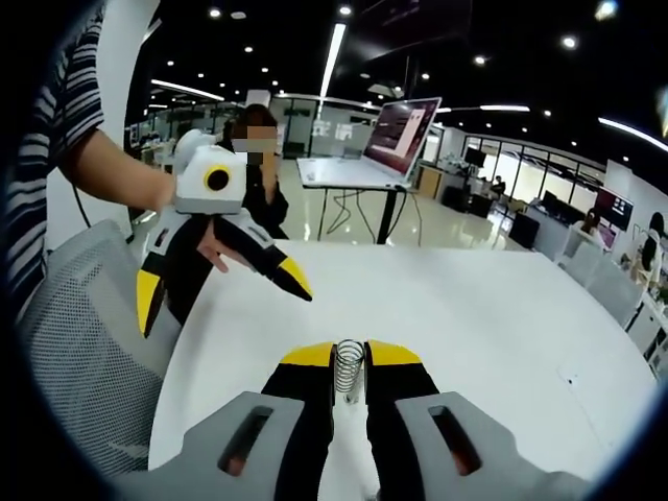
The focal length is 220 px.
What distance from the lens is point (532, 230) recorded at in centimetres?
293.4

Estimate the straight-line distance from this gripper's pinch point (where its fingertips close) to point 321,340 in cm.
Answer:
15.8

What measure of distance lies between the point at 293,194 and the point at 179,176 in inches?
131.49

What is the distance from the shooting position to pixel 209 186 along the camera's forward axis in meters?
0.177

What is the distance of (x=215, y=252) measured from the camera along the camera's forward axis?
0.831ft

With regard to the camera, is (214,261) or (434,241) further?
(434,241)

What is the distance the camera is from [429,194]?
4468mm

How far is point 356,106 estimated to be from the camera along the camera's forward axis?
4612mm

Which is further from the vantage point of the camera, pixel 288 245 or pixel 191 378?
pixel 288 245

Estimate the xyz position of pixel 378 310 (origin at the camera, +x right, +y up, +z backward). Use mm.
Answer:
(55, -101, -336)

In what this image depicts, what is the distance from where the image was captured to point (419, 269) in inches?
18.53

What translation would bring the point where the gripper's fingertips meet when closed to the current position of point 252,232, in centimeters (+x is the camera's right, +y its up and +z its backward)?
(-10.2, 7.7, -9.9)

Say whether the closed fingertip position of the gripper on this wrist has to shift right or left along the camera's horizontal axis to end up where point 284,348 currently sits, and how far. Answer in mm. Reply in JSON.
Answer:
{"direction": "left", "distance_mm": 77}

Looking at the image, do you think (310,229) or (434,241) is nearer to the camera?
(310,229)

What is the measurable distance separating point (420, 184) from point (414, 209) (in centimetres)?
107.2

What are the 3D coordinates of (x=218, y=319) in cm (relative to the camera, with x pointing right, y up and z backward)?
(-17.4, -10.2, -26.1)

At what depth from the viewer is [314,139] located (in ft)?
15.999

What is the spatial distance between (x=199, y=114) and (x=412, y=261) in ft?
18.821

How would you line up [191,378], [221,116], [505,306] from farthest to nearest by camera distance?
[221,116] > [505,306] > [191,378]

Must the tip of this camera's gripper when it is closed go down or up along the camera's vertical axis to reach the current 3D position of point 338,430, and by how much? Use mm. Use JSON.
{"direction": "down", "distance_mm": 118}

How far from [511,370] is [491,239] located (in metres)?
3.636

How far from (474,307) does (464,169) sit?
4.821 metres

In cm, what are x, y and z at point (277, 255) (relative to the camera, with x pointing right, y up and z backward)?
(-6.8, -0.9, -22.1)

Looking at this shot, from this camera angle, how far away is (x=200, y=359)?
0.650 feet

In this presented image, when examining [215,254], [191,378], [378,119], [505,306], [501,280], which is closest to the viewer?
[191,378]

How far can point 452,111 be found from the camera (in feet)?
13.792

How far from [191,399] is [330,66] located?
197.02 inches
